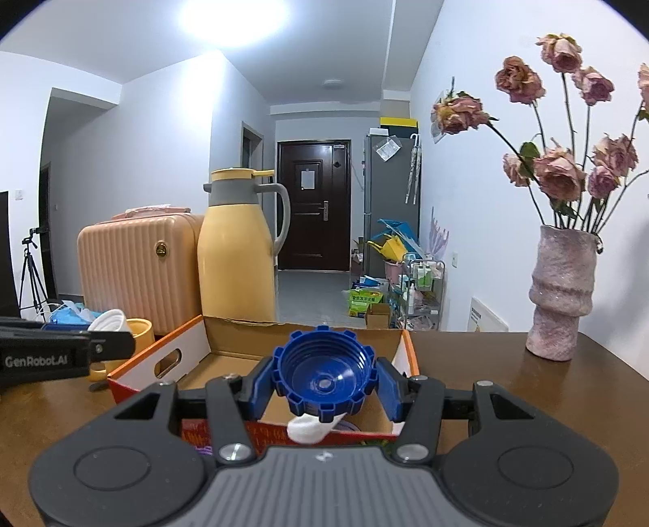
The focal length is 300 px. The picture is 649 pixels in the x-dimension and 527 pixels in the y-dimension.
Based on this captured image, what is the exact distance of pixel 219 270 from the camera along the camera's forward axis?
47.6 centimetres

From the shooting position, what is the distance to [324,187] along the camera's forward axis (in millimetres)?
4457

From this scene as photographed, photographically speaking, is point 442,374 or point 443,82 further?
point 443,82

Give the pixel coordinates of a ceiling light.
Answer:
(233, 18)

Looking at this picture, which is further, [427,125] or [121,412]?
[427,125]

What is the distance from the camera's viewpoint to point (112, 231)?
1.525 ft

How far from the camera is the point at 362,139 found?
417.5 centimetres

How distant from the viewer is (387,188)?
2.818m

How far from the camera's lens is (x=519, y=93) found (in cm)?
27.9

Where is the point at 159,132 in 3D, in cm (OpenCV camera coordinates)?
(-167.6, -162.1, 239.4)

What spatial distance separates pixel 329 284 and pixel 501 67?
3.497 meters

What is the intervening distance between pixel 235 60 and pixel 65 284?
11.681ft

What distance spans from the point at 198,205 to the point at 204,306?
95.57 inches

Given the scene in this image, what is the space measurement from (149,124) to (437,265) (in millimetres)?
3042

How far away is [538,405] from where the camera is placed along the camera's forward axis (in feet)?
1.035

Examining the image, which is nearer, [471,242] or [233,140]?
[471,242]

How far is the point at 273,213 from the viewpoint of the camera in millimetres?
4580

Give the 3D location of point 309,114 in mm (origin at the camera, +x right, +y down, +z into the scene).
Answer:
(-255, -2780, 4118)
